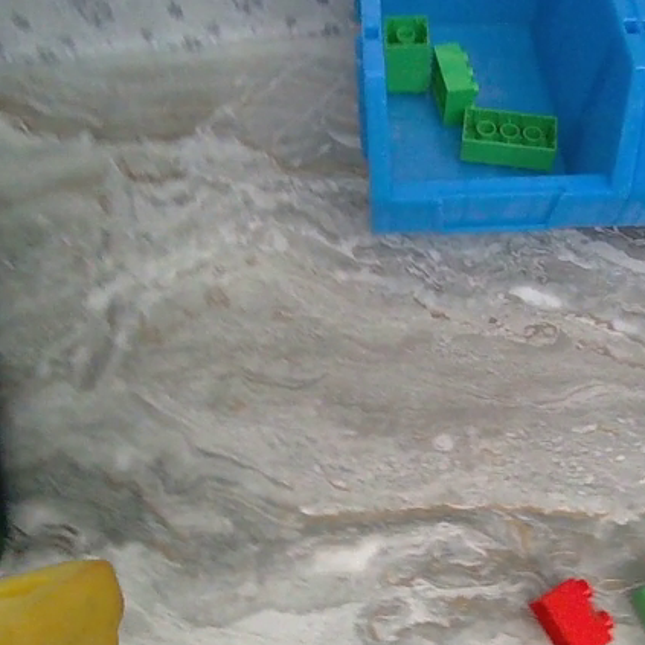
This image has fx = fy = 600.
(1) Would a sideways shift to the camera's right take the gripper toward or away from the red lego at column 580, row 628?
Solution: toward
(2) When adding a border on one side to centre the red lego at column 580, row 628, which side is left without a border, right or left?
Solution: left
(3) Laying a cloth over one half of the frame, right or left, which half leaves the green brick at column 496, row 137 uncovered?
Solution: left
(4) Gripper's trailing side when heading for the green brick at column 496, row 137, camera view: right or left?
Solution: left
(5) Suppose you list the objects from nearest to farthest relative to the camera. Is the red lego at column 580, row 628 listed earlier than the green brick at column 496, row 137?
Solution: yes
